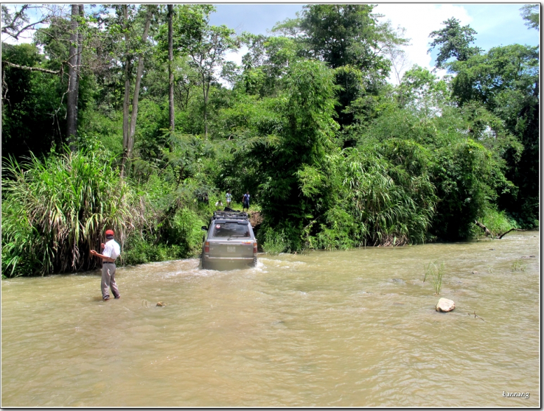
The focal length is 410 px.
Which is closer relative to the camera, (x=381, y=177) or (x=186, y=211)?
(x=186, y=211)

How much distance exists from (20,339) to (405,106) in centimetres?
2684

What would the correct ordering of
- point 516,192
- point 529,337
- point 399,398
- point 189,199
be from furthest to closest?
point 516,192, point 189,199, point 529,337, point 399,398

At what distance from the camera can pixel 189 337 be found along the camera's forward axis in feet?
19.7

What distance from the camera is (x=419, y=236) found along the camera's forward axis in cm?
1870

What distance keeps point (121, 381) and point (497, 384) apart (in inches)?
167

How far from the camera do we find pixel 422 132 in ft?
68.7

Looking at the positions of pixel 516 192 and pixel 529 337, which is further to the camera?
pixel 516 192

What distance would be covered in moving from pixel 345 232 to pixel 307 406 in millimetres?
12755

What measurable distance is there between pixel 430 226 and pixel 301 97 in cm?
907

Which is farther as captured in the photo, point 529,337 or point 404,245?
point 404,245

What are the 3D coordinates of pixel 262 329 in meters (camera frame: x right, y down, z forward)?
(-0.16, 1.96, 6.40)

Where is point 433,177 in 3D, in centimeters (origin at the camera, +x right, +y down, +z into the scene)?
(791, -139, 1995)

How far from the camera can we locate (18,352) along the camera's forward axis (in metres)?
5.47

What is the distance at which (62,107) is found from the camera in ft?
62.0

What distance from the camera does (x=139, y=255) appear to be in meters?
12.4

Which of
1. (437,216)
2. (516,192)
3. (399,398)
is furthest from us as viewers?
(516,192)

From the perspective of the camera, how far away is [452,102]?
108ft

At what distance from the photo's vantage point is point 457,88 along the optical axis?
32282mm

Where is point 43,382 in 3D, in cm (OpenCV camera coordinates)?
(-257, 199, 455)

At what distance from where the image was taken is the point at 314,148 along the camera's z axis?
53.5 ft

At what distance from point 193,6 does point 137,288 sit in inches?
722

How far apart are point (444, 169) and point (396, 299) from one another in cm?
1349
